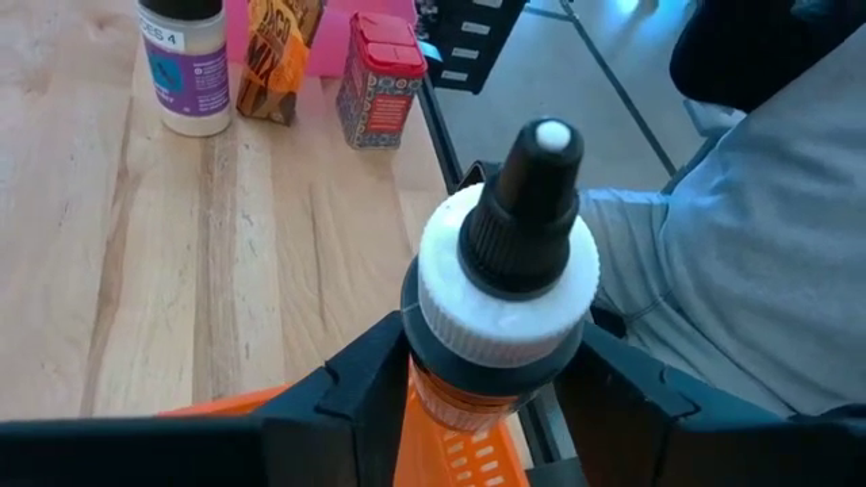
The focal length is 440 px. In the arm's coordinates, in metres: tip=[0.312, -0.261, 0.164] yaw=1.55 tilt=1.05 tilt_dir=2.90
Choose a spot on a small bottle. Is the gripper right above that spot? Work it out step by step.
Small bottle: at (502, 264)
Going straight down, the gripper lands at: (477, 324)
Offset right in the picture ≈ -0.016 m (measured parallel to the ground, though from here the point appears right of the landing spot)
Offset up in the picture ≈ -0.012 m (measured parallel to the ground, though from here the point appears above the landing spot)
Picture right, in the arm's axes = (cos(yaw), sin(yaw)) = (cos(1.55), sin(1.55)) = (0.021, 1.000)
Picture up, in the arm's axes = (-sin(yaw), cos(yaw)) = (-1.000, 0.021)
Move = offset right × picture right + offset up × picture up = -0.016 × (0.021, 1.000) + (-0.012) × (-1.000, 0.021) = (0.012, -0.016) m
Goal = tip + move = (0.312, -0.261) + (0.012, -0.016) = (0.324, -0.277) m
Distance to move = √(0.012² + (-0.016)²) = 0.02000 m
Lined up (within 0.02 m)? 0.02000 ≥ 0.02, so no
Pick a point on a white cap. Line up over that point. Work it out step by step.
White cap: at (447, 325)
Going straight down, the gripper lands at: (477, 324)
Offset right in the picture ≈ -0.019 m
Offset up in the picture ≈ -0.016 m
Picture right, in the arm's axes = (cos(yaw), sin(yaw)) = (cos(1.55), sin(1.55)) = (0.021, 1.000)
Picture up, in the arm's axes = (-sin(yaw), cos(yaw)) = (-1.000, 0.021)
Move = offset right × picture right + offset up × picture up = -0.019 × (0.021, 1.000) + (-0.016) × (-1.000, 0.021) = (0.016, -0.019) m
Goal = tip + move = (0.312, -0.261) + (0.016, -0.019) = (0.328, -0.280) m
Distance to move = √(0.016² + (-0.019)²) = 0.025 m
Lined up before the move (within 0.02 m)? 0.025 ≥ 0.02, so no
